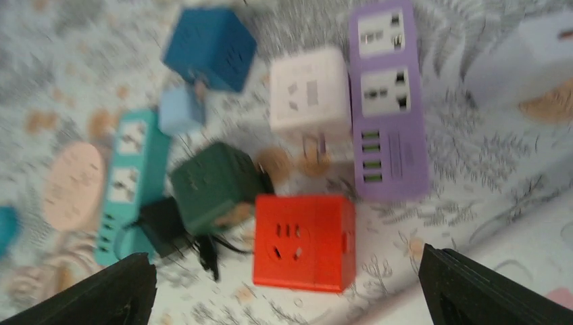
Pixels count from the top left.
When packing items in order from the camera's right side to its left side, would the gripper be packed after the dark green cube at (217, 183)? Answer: No.
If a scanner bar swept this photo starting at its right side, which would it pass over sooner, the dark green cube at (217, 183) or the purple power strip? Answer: The purple power strip.
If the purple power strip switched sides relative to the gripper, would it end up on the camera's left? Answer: Yes.
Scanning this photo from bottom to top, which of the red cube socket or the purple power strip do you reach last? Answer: The purple power strip.
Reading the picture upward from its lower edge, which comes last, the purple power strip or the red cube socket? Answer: The purple power strip.
